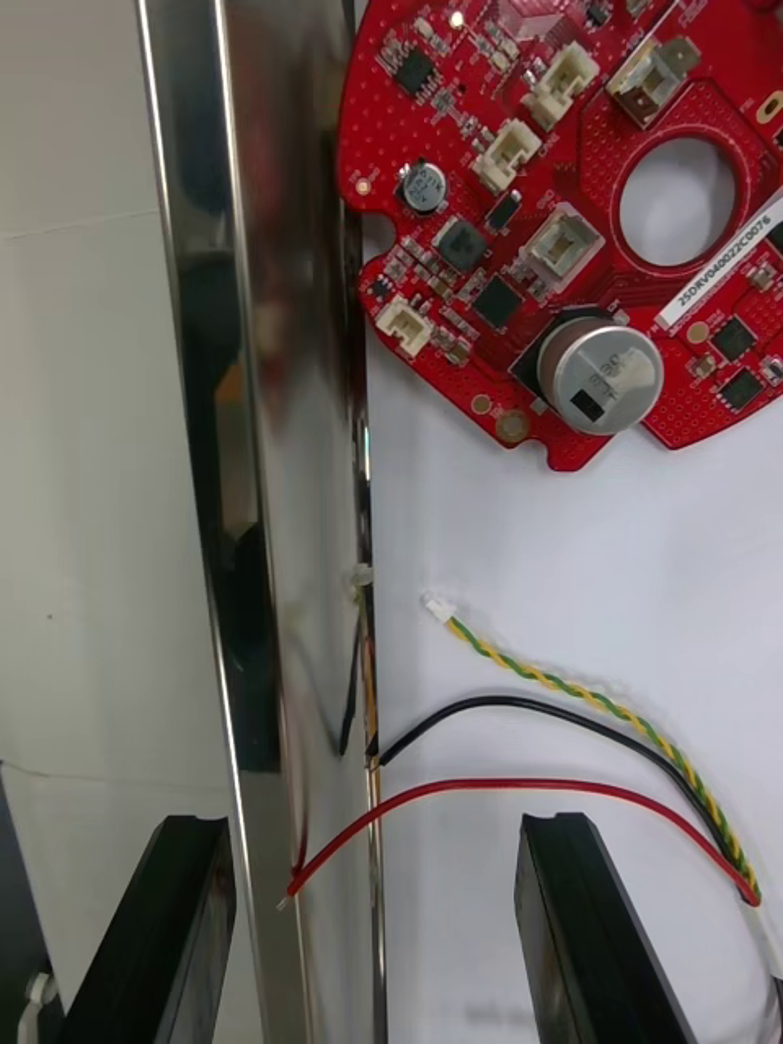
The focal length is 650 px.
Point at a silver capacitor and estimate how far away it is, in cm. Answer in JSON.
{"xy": [591, 376], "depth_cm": 9.2}
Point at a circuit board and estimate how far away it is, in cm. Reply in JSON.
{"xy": [501, 168], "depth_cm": 9.0}
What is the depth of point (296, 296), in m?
0.098
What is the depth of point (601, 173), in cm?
9.6
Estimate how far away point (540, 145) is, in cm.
9.4
